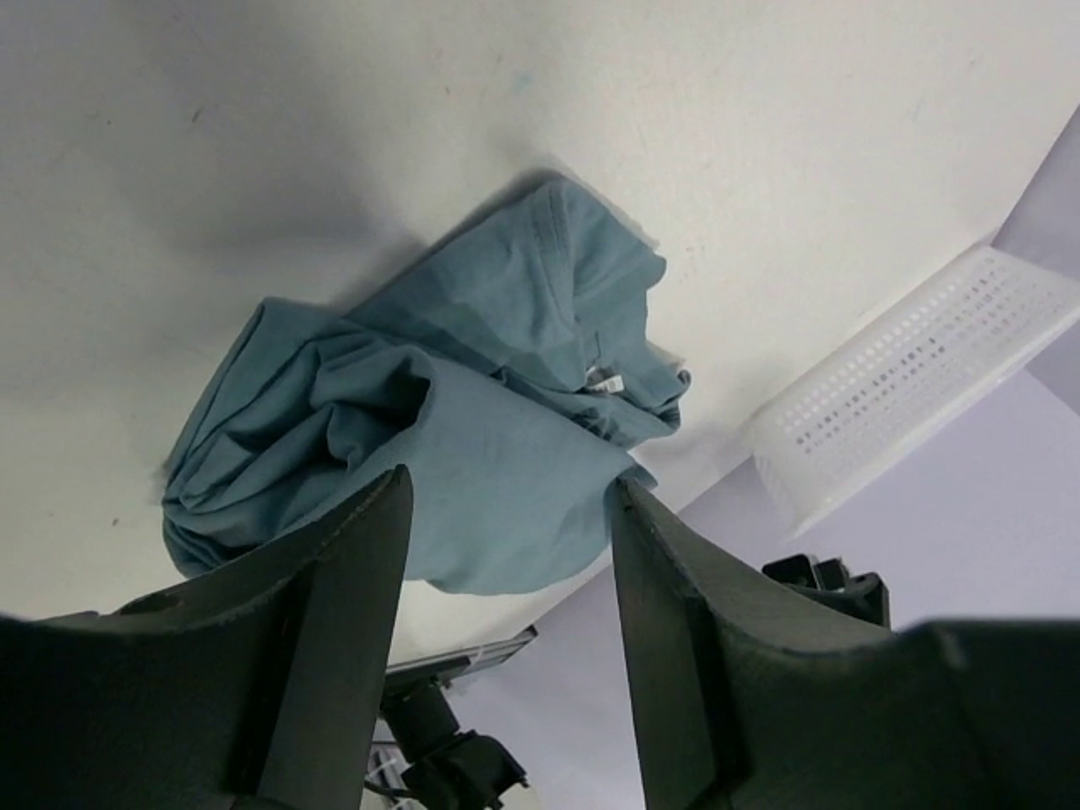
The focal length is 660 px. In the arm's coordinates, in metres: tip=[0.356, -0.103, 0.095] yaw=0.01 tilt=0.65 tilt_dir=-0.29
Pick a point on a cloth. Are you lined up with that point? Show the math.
Cloth: at (552, 372)
Where the gripper would land if lowered straight down: (339, 254)
Gap right in the image ≈ 0.065 m
Gap up in the image ≈ -0.101 m
Image right, in the arm's axes = (cos(yaw), sin(yaw)) = (cos(0.01), sin(0.01)) = (1.000, 0.010)
Image up, in the arm's axes = (-sin(yaw), cos(yaw)) = (-0.010, 1.000)
Move = gap right × image right + gap up × image up = 0.065 × (1.000, 0.010) + (-0.101) × (-0.010, 1.000) = (0.066, -0.100) m
New position = tip + move = (0.356, -0.103) + (0.066, -0.100) = (0.422, -0.203) m
Length of the move = √(0.066² + (-0.100)²) = 0.120 m
Lined up (within 0.02 m)? 0.120 ≥ 0.02, so no
